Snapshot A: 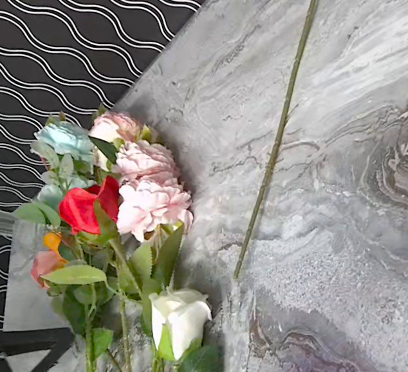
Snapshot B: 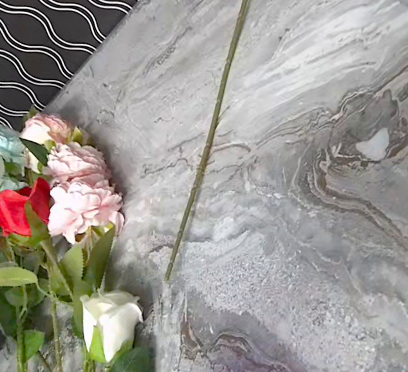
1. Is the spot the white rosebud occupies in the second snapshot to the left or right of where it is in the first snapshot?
left
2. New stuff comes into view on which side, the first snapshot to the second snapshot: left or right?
right
